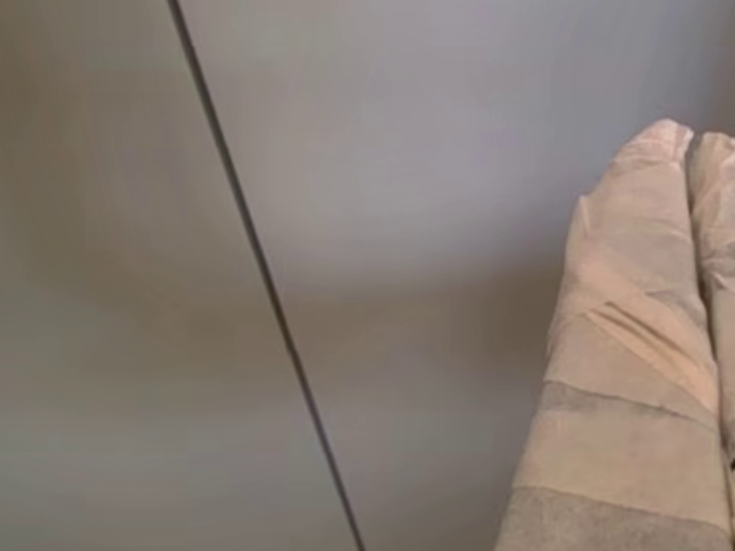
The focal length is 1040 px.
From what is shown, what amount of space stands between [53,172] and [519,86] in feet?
0.704

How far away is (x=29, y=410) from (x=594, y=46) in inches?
14.46

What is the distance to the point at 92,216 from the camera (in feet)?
1.718

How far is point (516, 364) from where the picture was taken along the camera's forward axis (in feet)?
2.112

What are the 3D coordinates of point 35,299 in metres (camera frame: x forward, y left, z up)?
(0.560, 0.159, -0.011)

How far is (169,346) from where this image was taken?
1.952 ft

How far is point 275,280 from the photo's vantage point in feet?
1.859

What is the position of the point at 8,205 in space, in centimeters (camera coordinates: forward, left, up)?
(51.4, 15.8, 3.3)

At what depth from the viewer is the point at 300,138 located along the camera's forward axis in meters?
0.501

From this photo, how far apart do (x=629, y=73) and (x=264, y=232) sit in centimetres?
19.9

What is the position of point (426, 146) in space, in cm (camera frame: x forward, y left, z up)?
(51.1, -3.0, 6.3)

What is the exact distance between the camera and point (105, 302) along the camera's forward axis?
22.24 inches

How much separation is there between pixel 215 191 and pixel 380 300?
4.65 inches

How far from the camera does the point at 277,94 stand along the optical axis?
1.580 feet

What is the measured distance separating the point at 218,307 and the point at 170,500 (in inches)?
7.18

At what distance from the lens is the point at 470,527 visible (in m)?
0.782

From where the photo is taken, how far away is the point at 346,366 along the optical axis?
626mm
